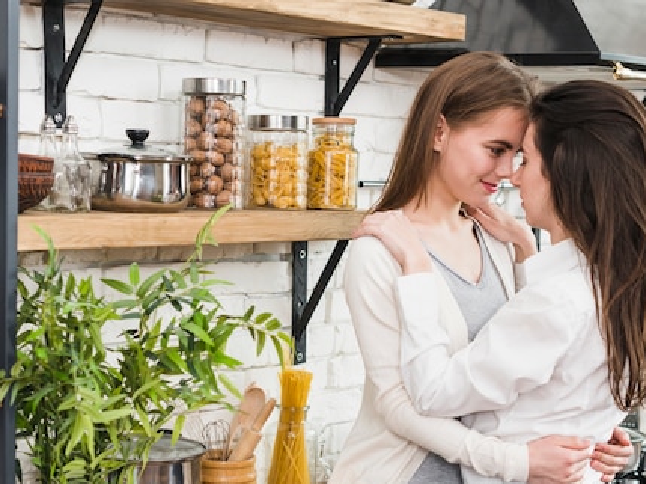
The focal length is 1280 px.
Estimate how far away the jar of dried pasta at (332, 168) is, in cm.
254.5
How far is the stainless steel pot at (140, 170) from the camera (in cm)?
216.0
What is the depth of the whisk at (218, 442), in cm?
264.1
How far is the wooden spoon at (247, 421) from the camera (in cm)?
255.5
